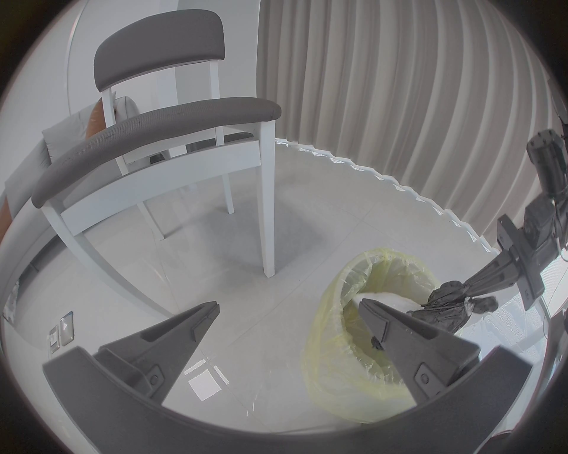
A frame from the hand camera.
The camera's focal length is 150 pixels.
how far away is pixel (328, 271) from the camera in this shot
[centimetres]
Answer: Close to 50.8 centimetres.
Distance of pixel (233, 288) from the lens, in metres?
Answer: 0.452 metres from the camera.
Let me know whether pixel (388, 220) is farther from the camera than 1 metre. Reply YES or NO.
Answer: NO
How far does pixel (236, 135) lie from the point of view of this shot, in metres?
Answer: 1.790 metres.
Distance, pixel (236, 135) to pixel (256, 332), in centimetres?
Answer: Roughly 213.6 centimetres.
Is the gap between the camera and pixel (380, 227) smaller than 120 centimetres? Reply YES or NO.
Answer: YES
